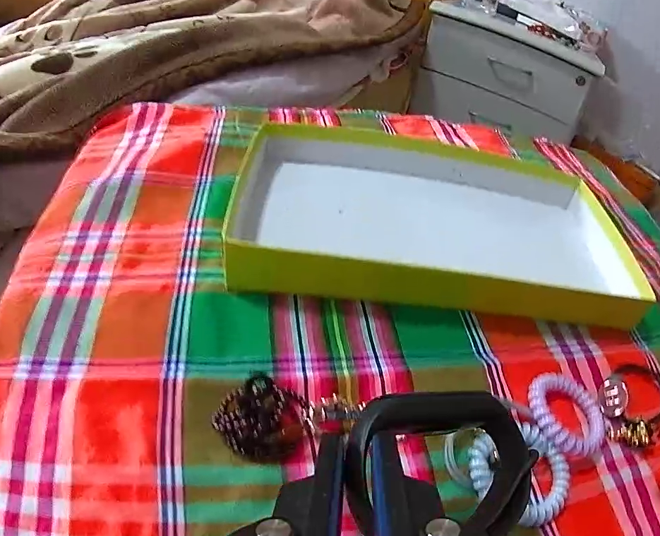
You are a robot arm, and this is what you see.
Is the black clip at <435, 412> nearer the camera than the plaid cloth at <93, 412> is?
Yes.
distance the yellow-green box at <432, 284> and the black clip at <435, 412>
Roughly 0.115m.
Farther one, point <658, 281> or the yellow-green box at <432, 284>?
Point <658, 281>.
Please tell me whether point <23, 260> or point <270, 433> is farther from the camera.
Point <23, 260>.
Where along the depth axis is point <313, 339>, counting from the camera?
Roughly 0.218m.
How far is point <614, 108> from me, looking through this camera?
Roughly 0.987m.
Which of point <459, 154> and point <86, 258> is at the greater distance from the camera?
Point <459, 154>.
